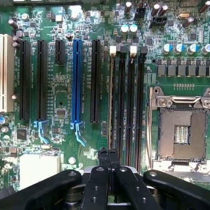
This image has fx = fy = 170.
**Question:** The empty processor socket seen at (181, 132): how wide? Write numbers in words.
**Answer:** Forty-seven millimetres.

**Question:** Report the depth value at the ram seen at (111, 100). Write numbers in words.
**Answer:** One hundred ninety-one millimetres.

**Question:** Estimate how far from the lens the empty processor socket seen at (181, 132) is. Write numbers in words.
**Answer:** One hundred eighty-six millimetres.

